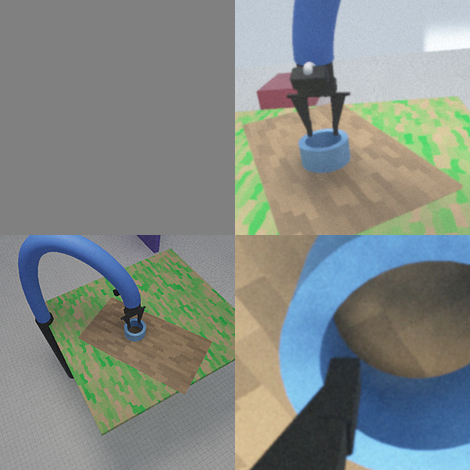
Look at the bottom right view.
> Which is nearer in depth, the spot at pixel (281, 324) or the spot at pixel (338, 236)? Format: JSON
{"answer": "spot at pixel (338, 236)"}
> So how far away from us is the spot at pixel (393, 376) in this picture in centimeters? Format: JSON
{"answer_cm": 22.8}
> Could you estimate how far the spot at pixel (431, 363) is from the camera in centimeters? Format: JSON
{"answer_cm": 22.5}
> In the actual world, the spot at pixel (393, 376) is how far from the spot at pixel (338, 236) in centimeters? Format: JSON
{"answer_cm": 8.6}
